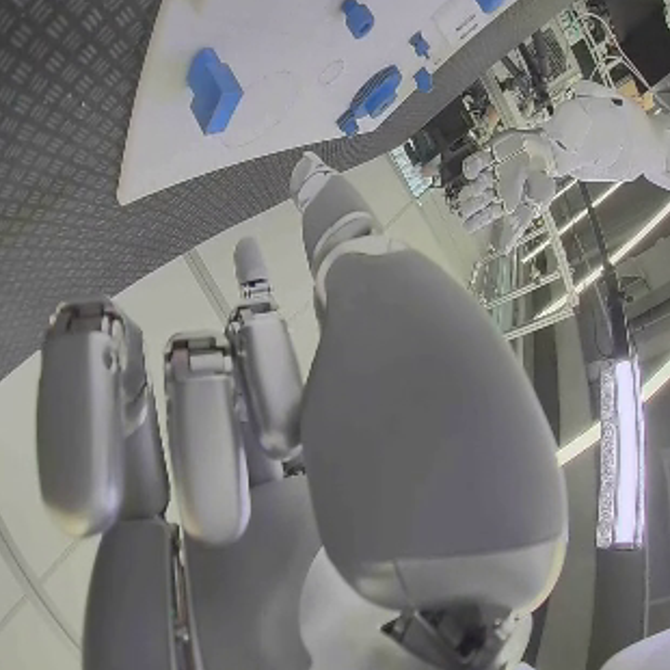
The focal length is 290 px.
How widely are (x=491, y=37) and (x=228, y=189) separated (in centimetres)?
45.9

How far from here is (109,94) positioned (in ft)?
0.28

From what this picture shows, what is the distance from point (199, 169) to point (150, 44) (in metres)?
0.11

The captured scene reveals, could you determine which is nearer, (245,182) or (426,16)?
(426,16)

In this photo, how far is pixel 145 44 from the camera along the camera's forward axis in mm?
79

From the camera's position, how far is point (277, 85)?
0.16m

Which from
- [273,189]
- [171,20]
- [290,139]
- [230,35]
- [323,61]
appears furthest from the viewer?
[273,189]

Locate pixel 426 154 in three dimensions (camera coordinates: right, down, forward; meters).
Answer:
(0.677, -1.046, 1.909)

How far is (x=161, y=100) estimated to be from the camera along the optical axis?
0.340 ft

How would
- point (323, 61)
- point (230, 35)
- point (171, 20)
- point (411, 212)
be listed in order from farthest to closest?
point (411, 212) → point (323, 61) → point (230, 35) → point (171, 20)

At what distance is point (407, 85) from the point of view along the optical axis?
0.33m

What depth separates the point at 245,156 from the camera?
225 mm

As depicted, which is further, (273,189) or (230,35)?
(273,189)

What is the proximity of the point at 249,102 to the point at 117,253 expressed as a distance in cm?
14.9

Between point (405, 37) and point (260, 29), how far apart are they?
167mm

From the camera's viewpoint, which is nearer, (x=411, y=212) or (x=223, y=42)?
(x=223, y=42)

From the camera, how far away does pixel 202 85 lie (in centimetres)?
9.6

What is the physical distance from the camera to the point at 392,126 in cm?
50.6

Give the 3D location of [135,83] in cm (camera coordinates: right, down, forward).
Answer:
(-8.9, -8.6, 9.1)

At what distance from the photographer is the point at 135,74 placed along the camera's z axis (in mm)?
87

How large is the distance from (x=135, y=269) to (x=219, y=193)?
105 mm

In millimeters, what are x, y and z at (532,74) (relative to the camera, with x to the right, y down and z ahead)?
(595, -604, 609)

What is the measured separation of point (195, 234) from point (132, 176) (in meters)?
0.18
